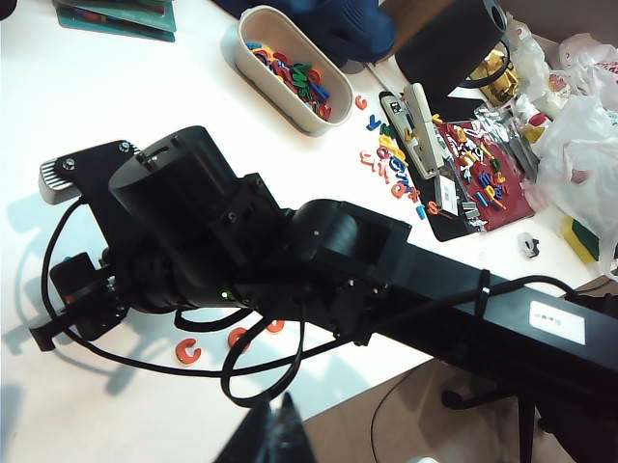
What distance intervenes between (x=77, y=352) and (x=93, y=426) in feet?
0.21

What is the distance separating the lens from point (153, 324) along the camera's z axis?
420mm

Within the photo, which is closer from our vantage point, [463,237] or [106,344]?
[106,344]

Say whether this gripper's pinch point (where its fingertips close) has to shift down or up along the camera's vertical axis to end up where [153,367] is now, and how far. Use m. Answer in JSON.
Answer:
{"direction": "down", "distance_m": 0.081}

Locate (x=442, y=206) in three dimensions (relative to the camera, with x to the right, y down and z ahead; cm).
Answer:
(21.2, -4.4, 74.0)

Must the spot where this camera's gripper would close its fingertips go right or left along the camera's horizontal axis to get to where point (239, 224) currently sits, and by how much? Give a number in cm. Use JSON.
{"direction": "left", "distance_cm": 3.3}

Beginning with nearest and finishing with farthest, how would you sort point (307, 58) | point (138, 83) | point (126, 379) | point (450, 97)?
point (126, 379) < point (138, 83) < point (307, 58) < point (450, 97)

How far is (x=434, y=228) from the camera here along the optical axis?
730 millimetres

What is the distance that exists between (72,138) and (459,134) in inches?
26.96

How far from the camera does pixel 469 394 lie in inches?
71.39

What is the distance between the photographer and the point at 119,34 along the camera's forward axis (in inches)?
20.15

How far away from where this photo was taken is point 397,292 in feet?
0.72

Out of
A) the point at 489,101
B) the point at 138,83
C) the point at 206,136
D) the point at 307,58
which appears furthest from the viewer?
the point at 489,101

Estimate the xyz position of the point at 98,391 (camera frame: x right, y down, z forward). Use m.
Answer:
(-0.187, 0.136, 0.377)

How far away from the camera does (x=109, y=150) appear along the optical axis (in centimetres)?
32.3

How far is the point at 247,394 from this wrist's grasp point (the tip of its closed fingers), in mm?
382

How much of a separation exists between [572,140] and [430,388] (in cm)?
111.5

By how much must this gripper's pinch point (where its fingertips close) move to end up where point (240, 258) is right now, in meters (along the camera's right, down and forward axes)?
(-0.033, -0.024, 0.145)

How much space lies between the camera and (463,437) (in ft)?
5.61

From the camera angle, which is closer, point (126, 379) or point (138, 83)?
point (126, 379)

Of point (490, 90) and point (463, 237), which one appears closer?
point (463, 237)

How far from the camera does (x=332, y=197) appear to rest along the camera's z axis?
62.0 centimetres

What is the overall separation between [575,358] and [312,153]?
471 mm

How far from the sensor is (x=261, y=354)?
472 mm

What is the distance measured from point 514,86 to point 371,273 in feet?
3.19

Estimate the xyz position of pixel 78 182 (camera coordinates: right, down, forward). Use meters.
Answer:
(-0.164, -0.034, 0.302)

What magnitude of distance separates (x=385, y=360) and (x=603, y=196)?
74.5 centimetres
